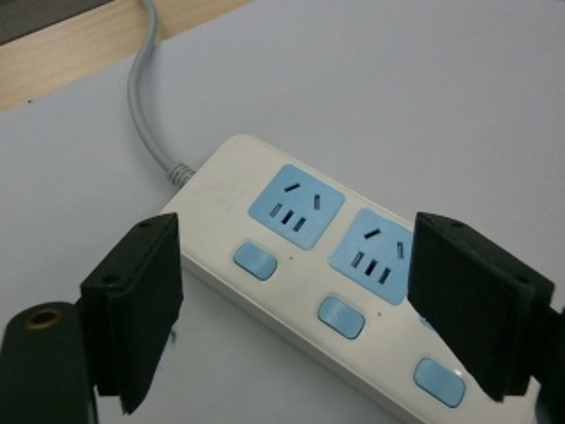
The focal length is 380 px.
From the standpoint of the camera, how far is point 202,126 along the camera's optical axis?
23.6 centimetres

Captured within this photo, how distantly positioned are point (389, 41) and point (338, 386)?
234mm

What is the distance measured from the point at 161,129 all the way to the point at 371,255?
149 millimetres

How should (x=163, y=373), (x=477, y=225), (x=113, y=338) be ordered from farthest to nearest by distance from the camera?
(x=477, y=225)
(x=163, y=373)
(x=113, y=338)

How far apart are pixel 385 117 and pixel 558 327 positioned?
0.194 meters

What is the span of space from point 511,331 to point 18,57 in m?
0.374

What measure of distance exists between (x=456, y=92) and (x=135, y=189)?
0.700 ft

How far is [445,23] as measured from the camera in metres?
0.291

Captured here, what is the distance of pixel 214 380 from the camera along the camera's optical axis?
0.553 ft

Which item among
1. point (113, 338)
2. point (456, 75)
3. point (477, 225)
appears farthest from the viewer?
point (456, 75)

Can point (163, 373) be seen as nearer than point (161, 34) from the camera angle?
Yes

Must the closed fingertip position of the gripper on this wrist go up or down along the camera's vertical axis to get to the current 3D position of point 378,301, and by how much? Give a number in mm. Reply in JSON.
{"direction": "down", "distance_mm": 30}

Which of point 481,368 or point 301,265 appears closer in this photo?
point 481,368

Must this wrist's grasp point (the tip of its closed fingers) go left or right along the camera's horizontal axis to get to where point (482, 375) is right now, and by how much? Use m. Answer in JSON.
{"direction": "right", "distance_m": 0.036}

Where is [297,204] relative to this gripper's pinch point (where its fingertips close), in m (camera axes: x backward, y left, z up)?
(-0.065, -0.002, 0.010)

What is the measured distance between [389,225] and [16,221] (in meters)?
0.196

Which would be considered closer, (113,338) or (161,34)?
(113,338)

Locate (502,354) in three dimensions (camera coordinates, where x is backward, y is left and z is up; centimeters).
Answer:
(-7.5, -4.2, -2.7)

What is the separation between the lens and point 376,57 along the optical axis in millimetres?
271

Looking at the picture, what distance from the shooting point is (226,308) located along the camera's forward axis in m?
0.184

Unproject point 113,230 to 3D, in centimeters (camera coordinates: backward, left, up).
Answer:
(-20.1, 9.1, -1.0)

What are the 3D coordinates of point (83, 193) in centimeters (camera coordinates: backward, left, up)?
(-21.1, 11.3, 1.1)

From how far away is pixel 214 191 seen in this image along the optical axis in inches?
7.11

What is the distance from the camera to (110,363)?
0.224 ft

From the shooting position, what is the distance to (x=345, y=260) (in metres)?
0.166

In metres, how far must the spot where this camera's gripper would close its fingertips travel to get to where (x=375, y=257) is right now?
0.065

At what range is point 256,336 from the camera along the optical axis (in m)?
0.178
